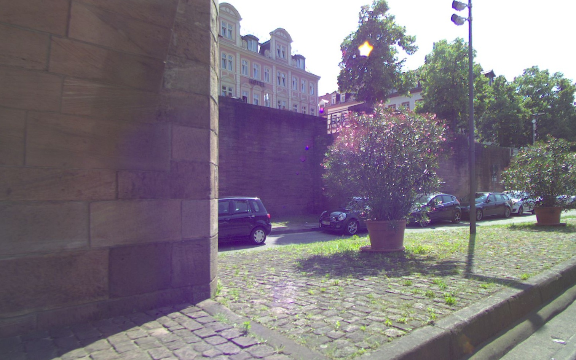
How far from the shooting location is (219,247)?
37.7 ft

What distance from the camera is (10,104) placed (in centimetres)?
261

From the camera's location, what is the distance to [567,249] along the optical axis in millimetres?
6531

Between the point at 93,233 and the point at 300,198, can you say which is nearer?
the point at 93,233

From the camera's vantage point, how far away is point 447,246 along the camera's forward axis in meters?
7.46

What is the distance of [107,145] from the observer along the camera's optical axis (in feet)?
10.2

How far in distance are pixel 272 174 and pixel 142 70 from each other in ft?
54.2

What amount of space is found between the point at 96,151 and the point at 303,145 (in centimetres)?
1813

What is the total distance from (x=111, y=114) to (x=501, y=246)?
284 inches

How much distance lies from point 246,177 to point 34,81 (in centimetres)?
1587

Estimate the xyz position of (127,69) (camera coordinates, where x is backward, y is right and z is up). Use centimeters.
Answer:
(-296, -125, 83)

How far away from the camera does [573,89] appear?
3746 cm

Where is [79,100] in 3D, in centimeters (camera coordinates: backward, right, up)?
(-286, -157, 58)

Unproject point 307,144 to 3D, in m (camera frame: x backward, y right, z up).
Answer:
(-21.24, 1.12, 1.90)

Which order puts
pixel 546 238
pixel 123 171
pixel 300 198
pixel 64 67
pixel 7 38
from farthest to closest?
pixel 300 198 → pixel 546 238 → pixel 123 171 → pixel 64 67 → pixel 7 38

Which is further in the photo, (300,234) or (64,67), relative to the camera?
(300,234)

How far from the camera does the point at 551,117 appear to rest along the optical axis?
126 feet

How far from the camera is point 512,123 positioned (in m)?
37.7

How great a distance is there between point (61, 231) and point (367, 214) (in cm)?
555

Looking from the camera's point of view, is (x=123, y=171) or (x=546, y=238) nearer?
(x=123, y=171)

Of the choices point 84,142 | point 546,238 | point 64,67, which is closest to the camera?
point 64,67

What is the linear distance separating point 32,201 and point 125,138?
0.82 m

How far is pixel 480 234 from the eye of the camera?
31.3 feet
